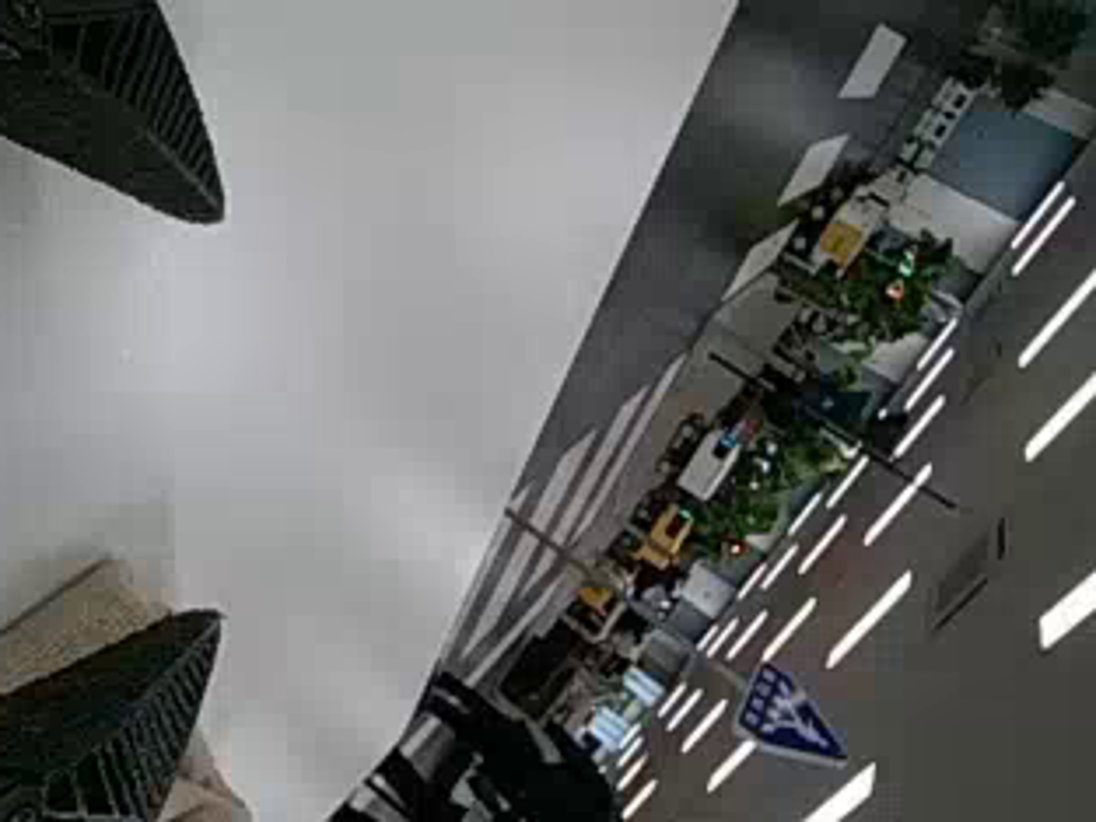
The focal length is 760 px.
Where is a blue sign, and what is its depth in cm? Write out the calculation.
Location: (789, 718)
Opposite edges: (749, 687), (826, 764)
Size in the image = sqrt((826 - 749)**2 + (764 - 687)**2) = 109 px
Real size ~ 43.9 cm
Depth = focal length * real size / size in the image = 760 * 43.9 / 109 = 306.1 cm
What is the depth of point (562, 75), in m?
0.341
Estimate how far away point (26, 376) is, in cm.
19.9
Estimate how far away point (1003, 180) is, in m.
7.789
